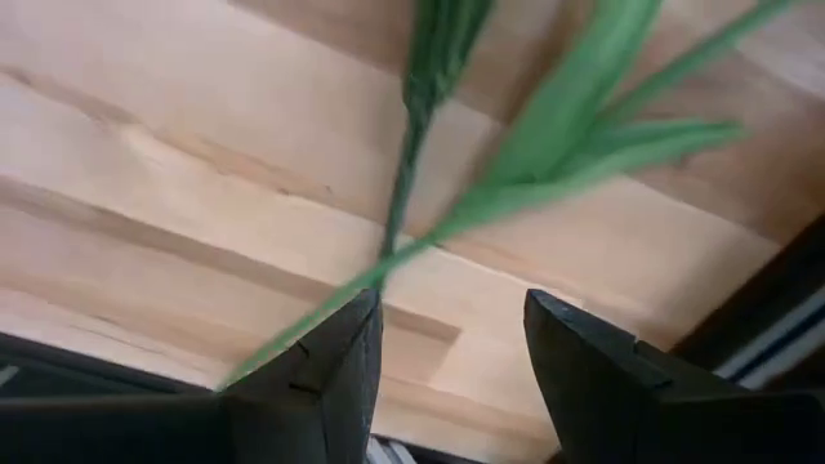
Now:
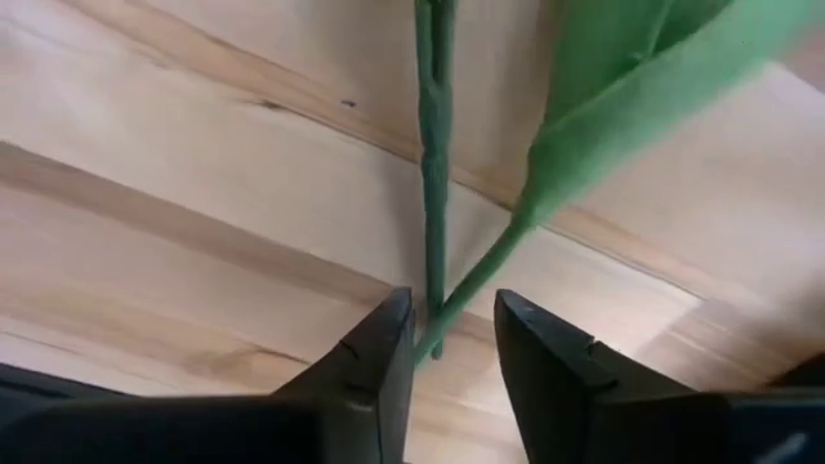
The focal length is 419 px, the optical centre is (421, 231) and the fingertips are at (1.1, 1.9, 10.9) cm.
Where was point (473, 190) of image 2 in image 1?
[409, 235]
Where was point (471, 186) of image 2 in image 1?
[405, 232]
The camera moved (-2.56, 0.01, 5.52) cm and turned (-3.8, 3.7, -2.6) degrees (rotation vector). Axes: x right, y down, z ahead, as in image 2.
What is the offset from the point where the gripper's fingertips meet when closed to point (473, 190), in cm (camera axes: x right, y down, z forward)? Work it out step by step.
Match in image 1: (409, 235)
Lens distortion: small
Corrected for the turn = (409, 235) rotated by (3.8, -3.7, 2.6) degrees = (382, 206)
Parallax in x = 382 - 473 = -91 px
Pixels from centre = 382 - 421 = -39 px
Depth = (focal length * move right - pixels from centre * move ahead) / parallax = (419 * (-2.56) - (-39) * 5.52) / (-91) = (-1072.64 - (-215.28)) / (-91) = -857.36 / (-91) = 9.4 cm
Right of the camera = (x - centre x) * depth / focal length = (473 - 421) * 9.4 / 419 = 1.2 cm
Down from the camera = (y - centre y) * depth / focal length = (190 - 231) * 9.4 / 419 = -0.9 cm
Offset = (right, down, depth) - fingertips = (1.2, -0.9, 9.4) - (1.1, 1.9, 10.9) = (0.1, -2.8, -1.5) cm
Is that point where the fingertips would close? no
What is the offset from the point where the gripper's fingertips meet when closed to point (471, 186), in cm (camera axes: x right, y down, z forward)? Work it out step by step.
Match in image 1: (405, 232)
Lens distortion: small
Corrected for the turn = (405, 232) rotated by (3.8, -3.7, 2.6) degrees = (378, 203)
Parallax in x = 378 - 471 = -93 px
Pixels from centre = 378 - 421 = -43 px
Depth = (focal length * move right - pixels from centre * move ahead) / parallax = (419 * (-2.56) - (-43) * 5.52) / (-93) = (-1072.64 - (-237.36)) / (-93) = -835.28 / (-93) = 9.0 cm
Right of the camera = (x - centre x) * depth / focal length = (471 - 421) * 9.0 / 419 = 1.1 cm
Down from the camera = (y - centre y) * depth / focal length = (186 - 231) * 9.0 / 419 = -1.0 cm
Offset = (right, down, depth) - fingertips = (1.1, -1.0, 9.0) - (1.1, 1.9, 10.9) = (0.0, -2.9, -1.9) cm
Is that point where the fingertips would close? no
